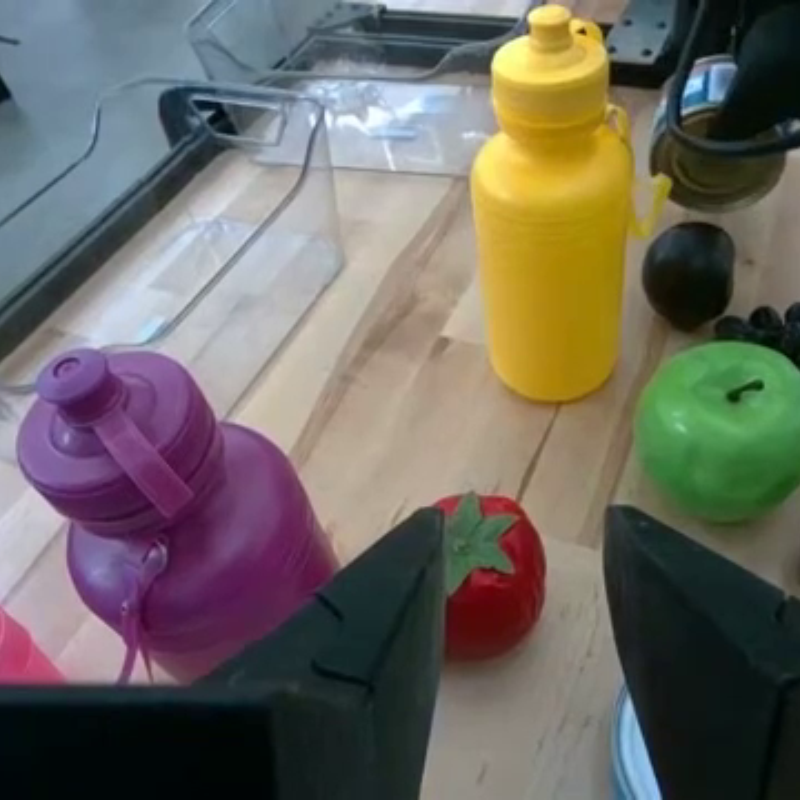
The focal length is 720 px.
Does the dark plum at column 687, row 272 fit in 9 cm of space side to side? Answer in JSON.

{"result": true}

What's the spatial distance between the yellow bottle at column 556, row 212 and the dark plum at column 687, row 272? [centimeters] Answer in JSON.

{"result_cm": 12.8}

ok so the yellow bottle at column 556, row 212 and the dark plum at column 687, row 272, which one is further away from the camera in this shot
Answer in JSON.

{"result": "dark plum"}

